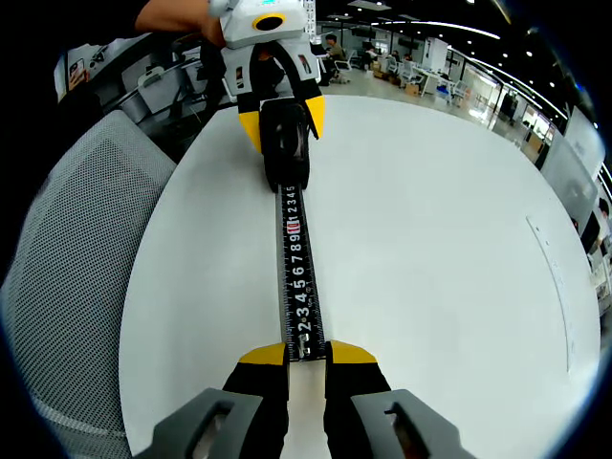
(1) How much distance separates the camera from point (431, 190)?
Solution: 196mm
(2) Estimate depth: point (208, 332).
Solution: 129mm
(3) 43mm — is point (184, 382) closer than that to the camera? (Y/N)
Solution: N
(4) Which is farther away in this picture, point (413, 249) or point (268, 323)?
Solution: Point (413, 249)
